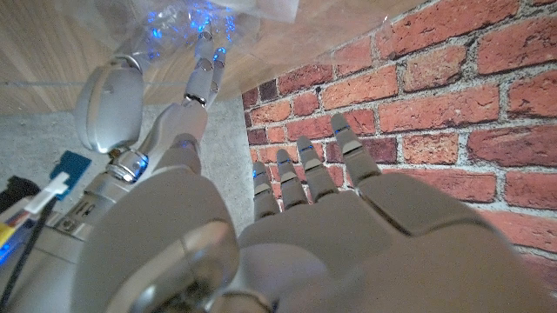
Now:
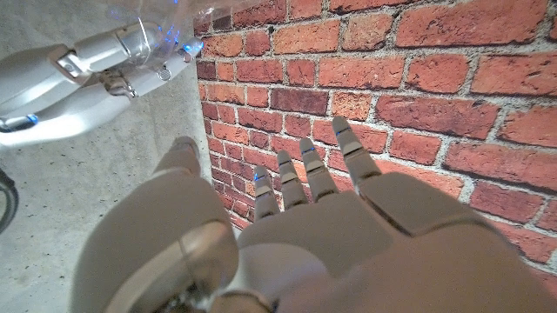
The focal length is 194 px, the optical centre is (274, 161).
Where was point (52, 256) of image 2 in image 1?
out of view
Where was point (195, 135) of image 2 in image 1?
[249, 197]
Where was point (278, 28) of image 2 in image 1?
[326, 86]
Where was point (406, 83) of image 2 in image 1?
[510, 113]
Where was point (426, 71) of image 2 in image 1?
[539, 94]
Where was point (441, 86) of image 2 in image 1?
out of view
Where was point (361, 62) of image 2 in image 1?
[433, 100]
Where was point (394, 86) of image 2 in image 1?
[491, 118]
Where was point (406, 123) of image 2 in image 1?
[525, 159]
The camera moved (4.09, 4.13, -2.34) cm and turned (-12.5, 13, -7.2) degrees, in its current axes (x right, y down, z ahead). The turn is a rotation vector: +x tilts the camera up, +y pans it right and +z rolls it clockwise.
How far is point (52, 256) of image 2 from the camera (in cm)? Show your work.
In image 1: out of view, so can't triangulate
Depth ≈ 59.0 cm
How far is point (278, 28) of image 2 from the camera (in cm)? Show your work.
In image 1: (326, 86)
Lens distortion: small, but non-square pixels can throw off triangulation
Depth ≈ 50.8 cm
